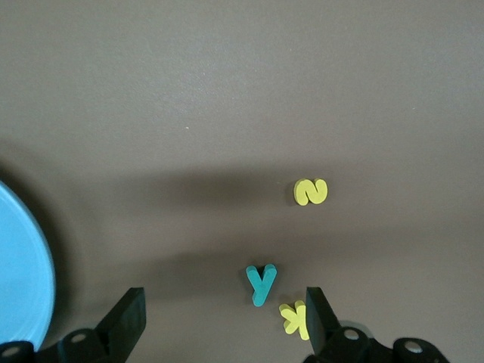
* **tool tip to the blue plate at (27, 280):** 151mm.
